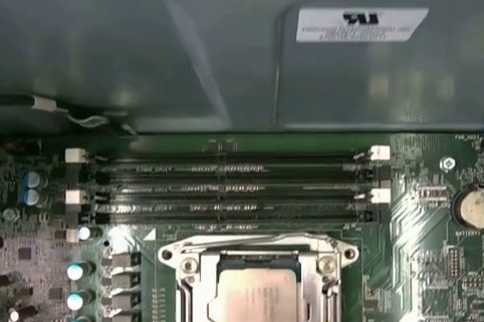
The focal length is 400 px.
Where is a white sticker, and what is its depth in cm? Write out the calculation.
Position in the image: (350, 24)
Opposite edges: (298, 24), (419, 24)
Size in pixels = 419 - 298 = 121 px
True size ≈ 3.0 cm
Depth = focal length · true size / size in pixels = 400 · 3.0 / 121 = 9.9 cm
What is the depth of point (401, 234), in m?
0.207
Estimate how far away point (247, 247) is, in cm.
20.3
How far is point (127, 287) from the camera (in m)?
0.199
